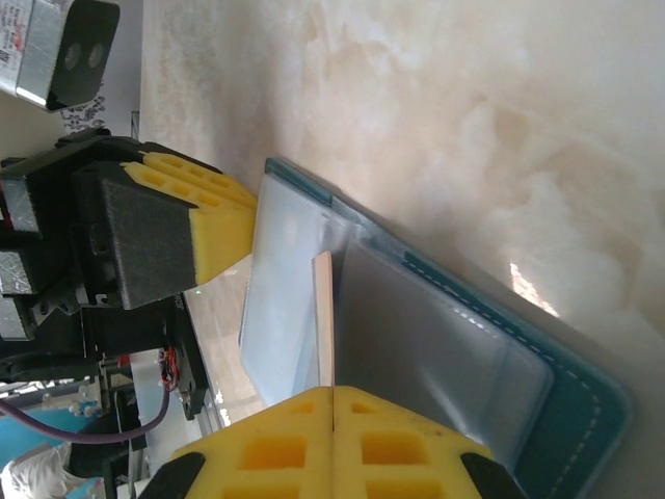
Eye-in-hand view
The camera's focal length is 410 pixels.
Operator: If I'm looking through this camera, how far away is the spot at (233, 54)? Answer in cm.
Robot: Roughly 21.9cm.
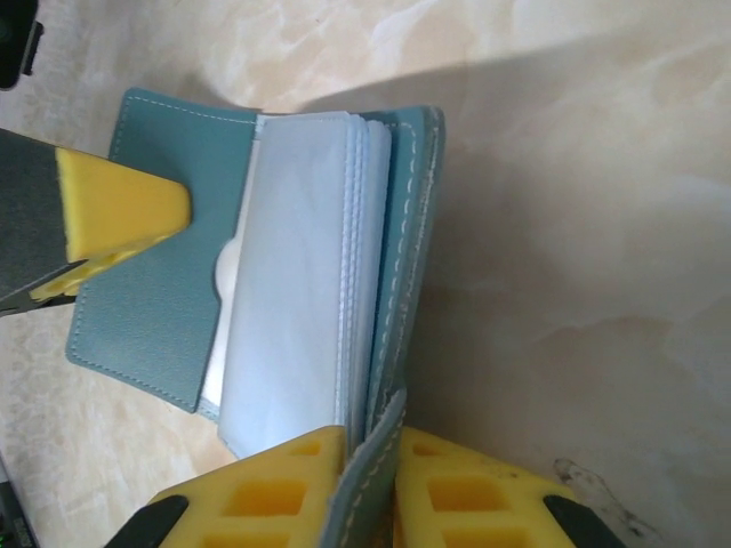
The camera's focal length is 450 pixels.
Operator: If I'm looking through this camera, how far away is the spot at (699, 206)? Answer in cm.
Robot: Roughly 6.5cm.
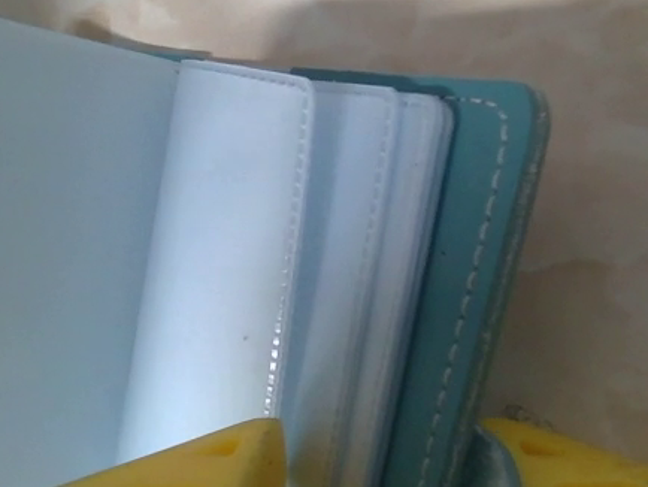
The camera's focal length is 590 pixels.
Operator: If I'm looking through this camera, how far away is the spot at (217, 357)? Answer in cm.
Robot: Roughly 12.6cm.
